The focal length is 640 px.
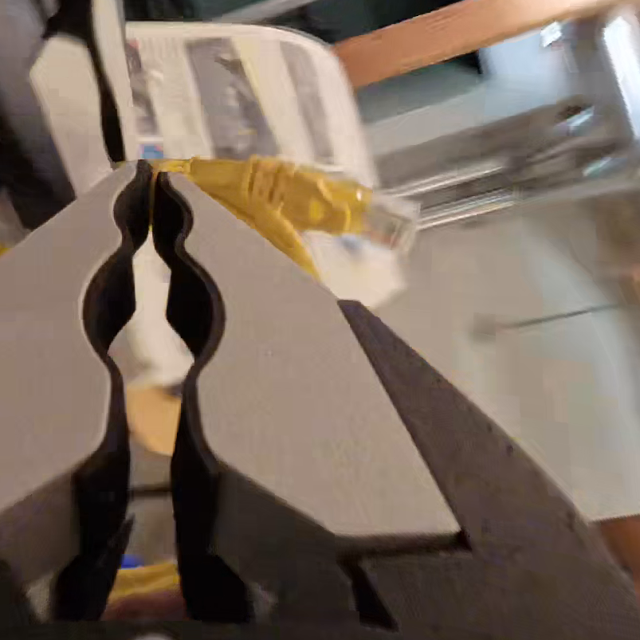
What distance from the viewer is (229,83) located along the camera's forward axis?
1.765ft

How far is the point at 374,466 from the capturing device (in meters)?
0.077

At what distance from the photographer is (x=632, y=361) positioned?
5013 millimetres

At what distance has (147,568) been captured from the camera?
1.405ft

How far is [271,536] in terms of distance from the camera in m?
0.072

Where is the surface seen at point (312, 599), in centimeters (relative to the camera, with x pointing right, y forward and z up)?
(-0.2, 6.3, -2.5)

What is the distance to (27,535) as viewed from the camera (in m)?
0.065

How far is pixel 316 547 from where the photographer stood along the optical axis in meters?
0.069

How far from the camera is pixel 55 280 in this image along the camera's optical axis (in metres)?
0.090

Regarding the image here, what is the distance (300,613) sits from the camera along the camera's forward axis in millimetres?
62
